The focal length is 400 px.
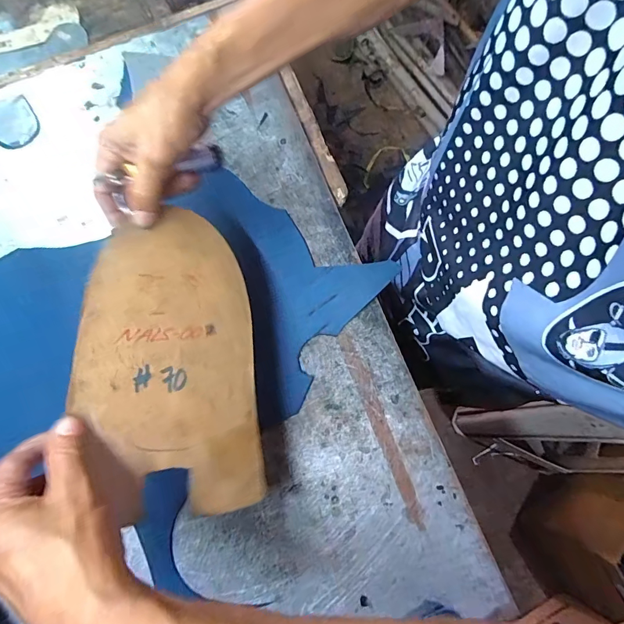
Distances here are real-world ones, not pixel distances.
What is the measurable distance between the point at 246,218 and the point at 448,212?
0.224 m

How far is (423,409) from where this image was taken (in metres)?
0.429

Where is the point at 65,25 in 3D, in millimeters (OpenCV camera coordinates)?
(-335, -389, 536)

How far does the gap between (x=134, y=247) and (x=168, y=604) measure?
0.259 m

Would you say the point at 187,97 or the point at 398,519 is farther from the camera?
the point at 398,519

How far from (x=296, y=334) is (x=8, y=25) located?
22.83 inches

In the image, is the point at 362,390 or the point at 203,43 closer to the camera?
the point at 203,43

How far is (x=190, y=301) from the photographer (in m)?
0.353

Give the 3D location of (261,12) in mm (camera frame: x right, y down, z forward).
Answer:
(-38, -225, 297)

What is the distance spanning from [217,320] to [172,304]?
0.042m

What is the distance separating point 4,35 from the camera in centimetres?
53.1

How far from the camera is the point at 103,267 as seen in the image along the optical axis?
12.68 inches

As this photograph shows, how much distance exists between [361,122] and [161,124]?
145.7cm

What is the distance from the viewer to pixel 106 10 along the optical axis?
0.548 meters

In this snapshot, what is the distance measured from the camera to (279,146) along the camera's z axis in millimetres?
482

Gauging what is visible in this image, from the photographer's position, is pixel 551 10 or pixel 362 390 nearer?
pixel 551 10

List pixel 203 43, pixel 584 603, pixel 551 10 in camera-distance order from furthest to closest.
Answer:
pixel 584 603
pixel 203 43
pixel 551 10

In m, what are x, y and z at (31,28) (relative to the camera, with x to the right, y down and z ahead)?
(-0.379, -0.383, 0.534)

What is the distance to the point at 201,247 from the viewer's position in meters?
0.371

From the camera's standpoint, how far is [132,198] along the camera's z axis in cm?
33.1

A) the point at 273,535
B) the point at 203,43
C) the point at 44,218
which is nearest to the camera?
the point at 203,43

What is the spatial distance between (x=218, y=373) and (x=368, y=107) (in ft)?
5.135

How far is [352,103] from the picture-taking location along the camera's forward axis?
1572 mm
